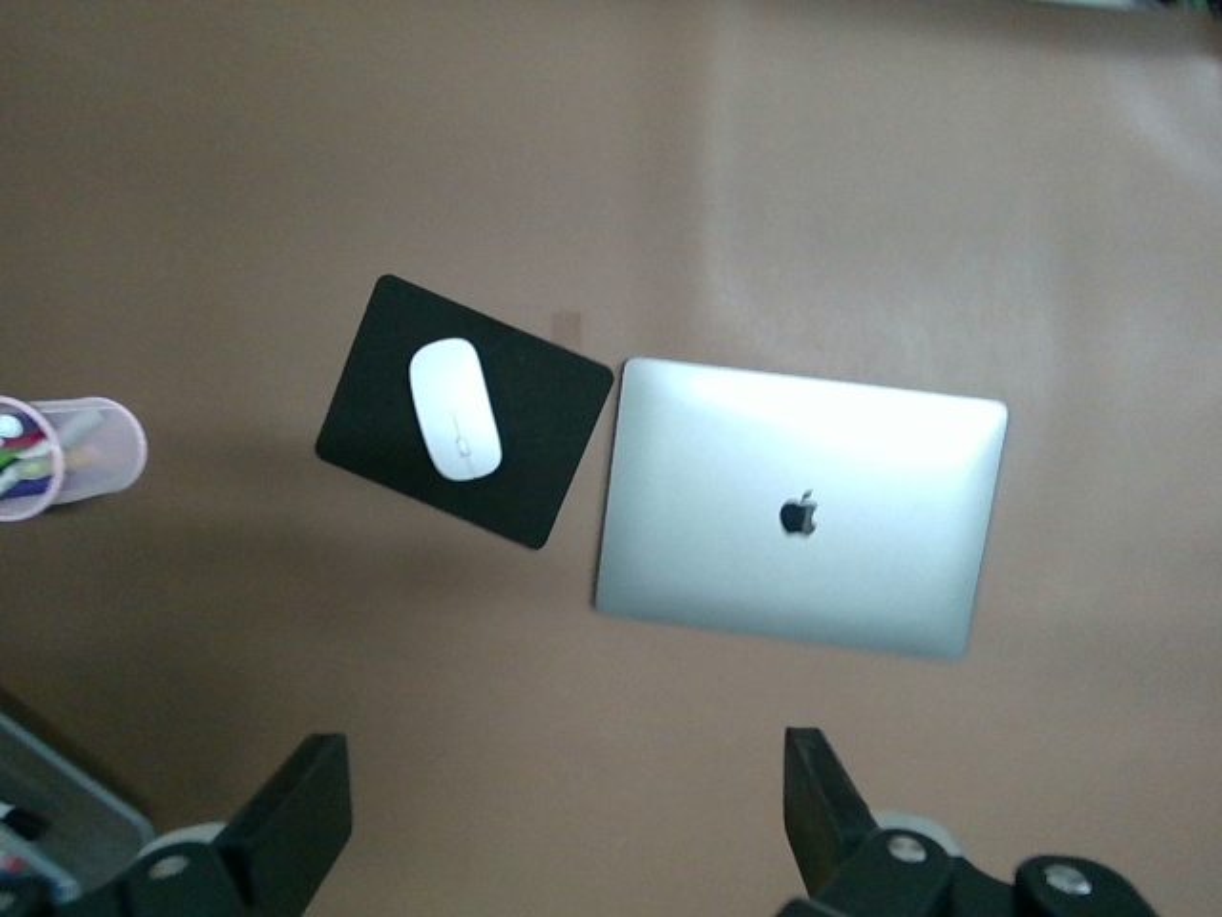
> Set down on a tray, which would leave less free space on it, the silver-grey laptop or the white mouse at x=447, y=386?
the silver-grey laptop
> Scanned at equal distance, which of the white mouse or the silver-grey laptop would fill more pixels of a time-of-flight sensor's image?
the silver-grey laptop
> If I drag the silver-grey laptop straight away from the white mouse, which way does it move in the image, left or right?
right
